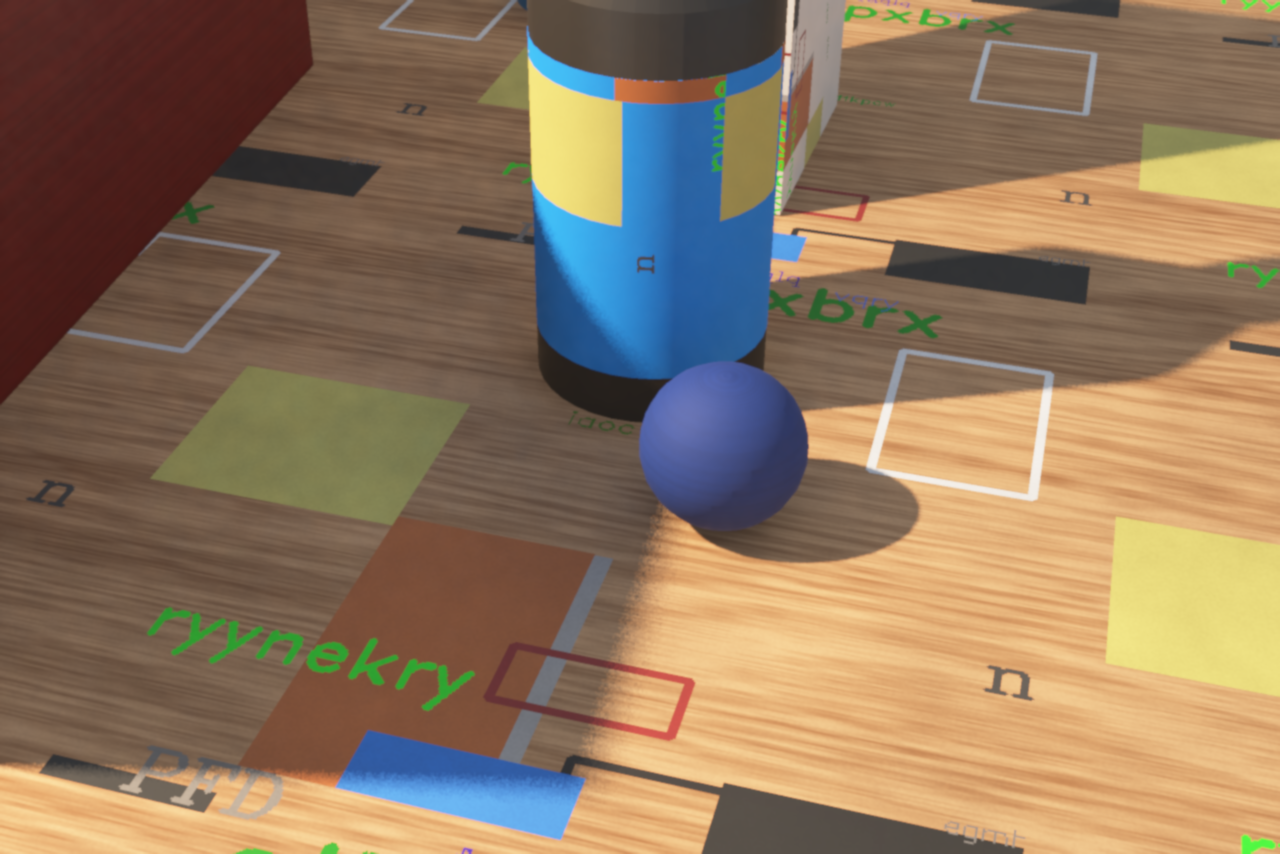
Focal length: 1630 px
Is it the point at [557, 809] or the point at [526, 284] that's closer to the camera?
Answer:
point at [557, 809]
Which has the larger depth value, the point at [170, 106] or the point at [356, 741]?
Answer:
point at [170, 106]
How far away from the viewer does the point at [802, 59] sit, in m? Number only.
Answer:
0.542
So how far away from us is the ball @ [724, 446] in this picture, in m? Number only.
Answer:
0.390
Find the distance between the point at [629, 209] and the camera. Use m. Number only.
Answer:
0.417
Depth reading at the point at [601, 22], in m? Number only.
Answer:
0.391
